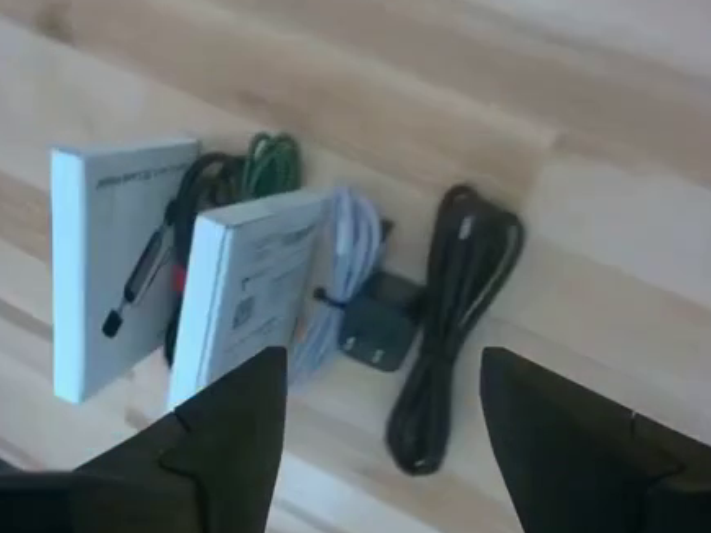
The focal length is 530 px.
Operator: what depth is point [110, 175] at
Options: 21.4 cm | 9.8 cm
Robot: 21.4 cm
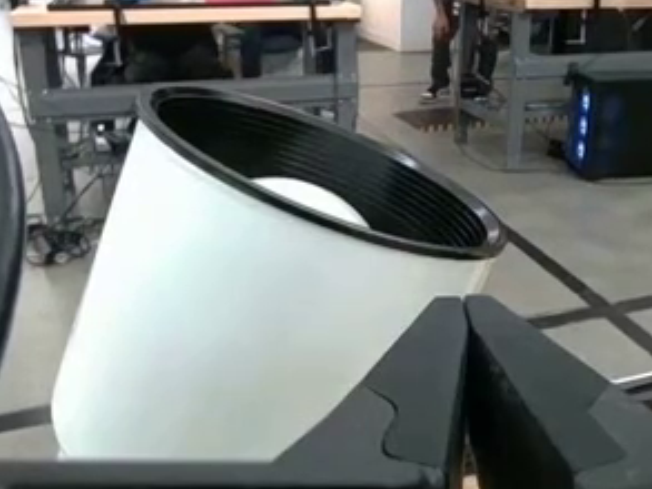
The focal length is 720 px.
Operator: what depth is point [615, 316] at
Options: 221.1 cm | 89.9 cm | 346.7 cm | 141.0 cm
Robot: 221.1 cm
